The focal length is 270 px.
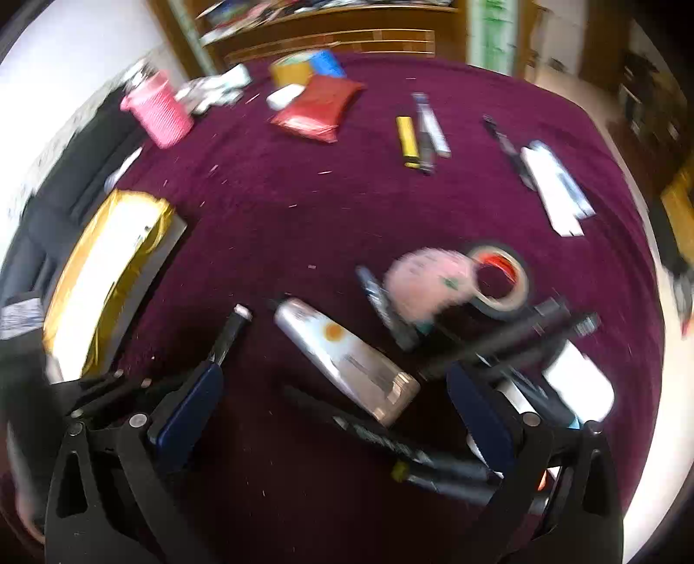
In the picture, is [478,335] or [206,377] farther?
[478,335]

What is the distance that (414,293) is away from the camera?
0.158 metres

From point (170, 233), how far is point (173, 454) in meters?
0.235

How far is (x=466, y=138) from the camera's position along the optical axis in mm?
249

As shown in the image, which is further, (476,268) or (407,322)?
(476,268)

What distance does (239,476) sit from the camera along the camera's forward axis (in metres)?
0.151

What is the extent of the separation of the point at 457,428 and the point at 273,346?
0.141 m

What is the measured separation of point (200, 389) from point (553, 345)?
208mm

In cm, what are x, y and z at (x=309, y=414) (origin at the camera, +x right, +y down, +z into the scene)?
(-1.6, 8.6, 16.5)

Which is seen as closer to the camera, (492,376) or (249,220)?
(492,376)

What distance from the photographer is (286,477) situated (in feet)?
0.482

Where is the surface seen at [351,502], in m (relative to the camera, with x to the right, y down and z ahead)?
(0.012, 0.141, 0.132)

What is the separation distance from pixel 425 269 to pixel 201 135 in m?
0.431

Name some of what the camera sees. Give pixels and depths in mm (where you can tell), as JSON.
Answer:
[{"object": "black marker", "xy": [391, 438], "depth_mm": 136}, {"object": "silver tube", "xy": [343, 360], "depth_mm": 164}, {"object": "red pouch", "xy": [317, 109], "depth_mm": 278}, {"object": "white bottle", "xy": [579, 386]}, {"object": "pink cup", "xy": [158, 111], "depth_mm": 311}, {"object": "yellow tape roll", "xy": [293, 72], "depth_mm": 346}]

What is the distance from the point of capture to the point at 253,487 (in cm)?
14.6

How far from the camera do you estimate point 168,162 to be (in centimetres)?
35.5

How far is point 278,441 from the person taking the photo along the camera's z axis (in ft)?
0.522

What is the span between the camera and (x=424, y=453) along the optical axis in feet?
0.419
